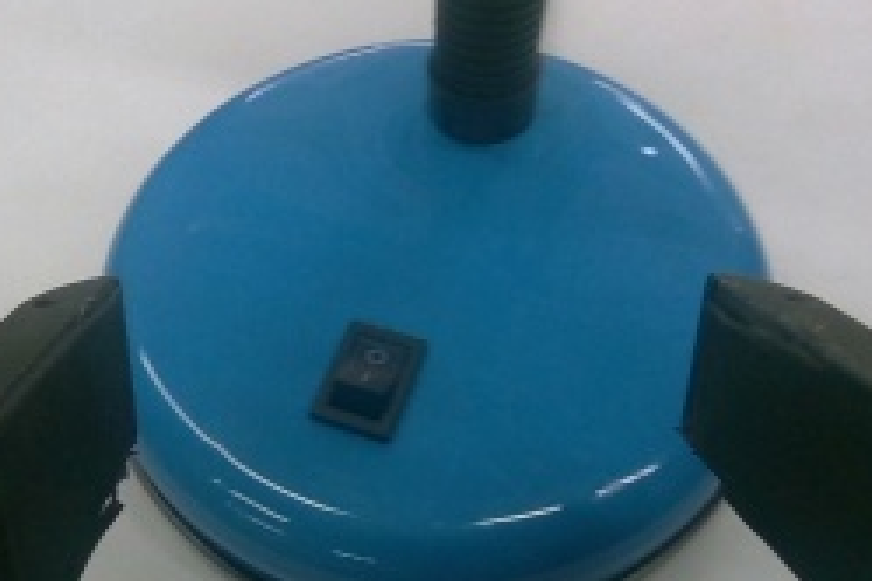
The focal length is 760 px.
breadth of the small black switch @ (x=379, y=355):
1.5 centimetres
